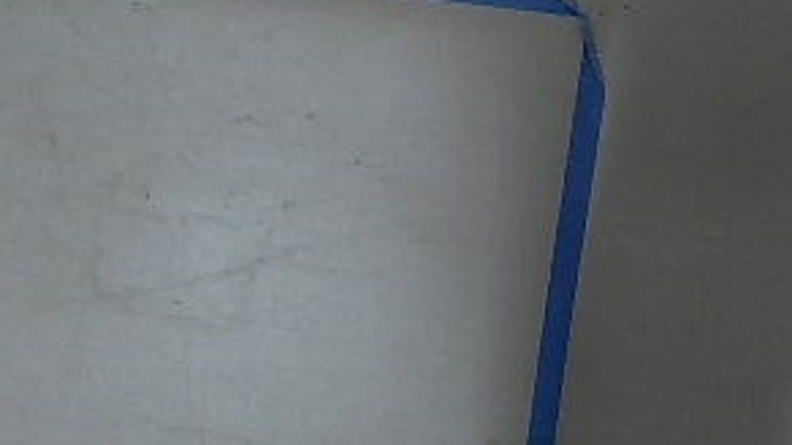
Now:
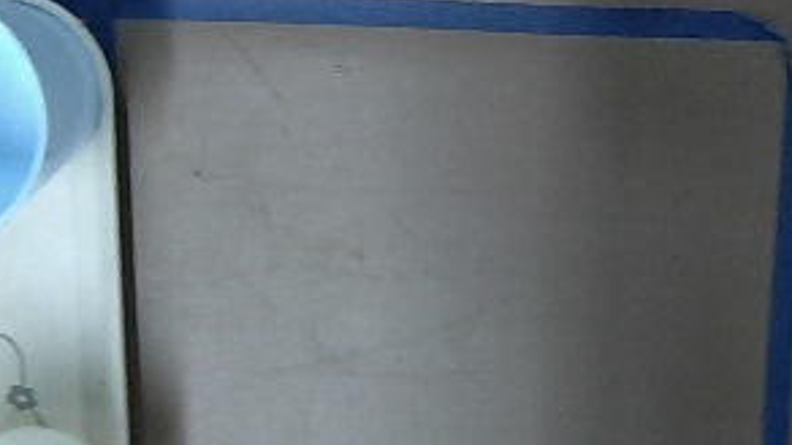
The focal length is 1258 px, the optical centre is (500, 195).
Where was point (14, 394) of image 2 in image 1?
out of view
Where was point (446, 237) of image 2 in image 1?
[233, 183]
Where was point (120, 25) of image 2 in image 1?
out of view
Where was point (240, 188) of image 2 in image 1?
[31, 115]
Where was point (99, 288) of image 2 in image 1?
out of view
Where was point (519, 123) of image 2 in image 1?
[313, 76]
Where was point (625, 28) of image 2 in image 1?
out of view
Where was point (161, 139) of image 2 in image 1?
out of view
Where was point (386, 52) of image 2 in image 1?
out of view
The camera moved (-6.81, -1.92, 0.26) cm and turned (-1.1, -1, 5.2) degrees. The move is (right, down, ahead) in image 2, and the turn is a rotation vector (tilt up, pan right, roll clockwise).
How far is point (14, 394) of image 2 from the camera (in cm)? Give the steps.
Same point in image 1: out of view, so can't triangulate
Estimated depth ≈ 45.4 cm
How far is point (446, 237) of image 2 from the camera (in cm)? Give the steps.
Same point in image 1: (233, 183)
Lens distortion: small
Without the rotation = (233, 183) rotated by (1.1, 1, -5.2) degrees = (255, 182)
Disparity in x = 255 − 446 = -191 px
Pixels from centre = 255 − 500 = -245 px
Depth = (focal length × move right − pixels from centre × move ahead) / disparity = (1258 × (-6.81) − (-245) × 0.26) / (-191) = (-8566.98 − (-63.7)) / (-191) = -8503.28 / (-191) = 44.5 cm
